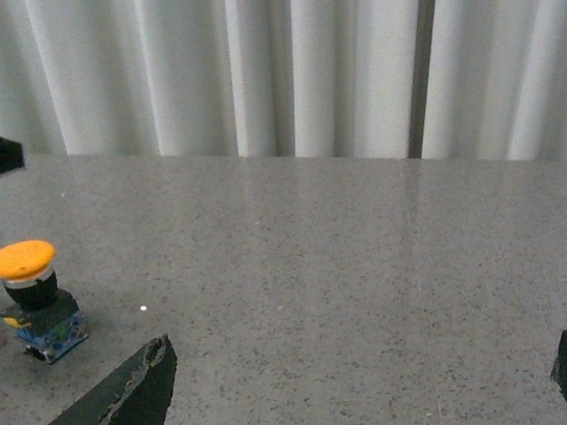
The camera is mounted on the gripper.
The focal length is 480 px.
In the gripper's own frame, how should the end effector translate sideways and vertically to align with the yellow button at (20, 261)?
Go 19.0 cm to the left and 8.7 cm down.
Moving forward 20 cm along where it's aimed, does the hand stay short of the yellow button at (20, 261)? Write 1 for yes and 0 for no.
0
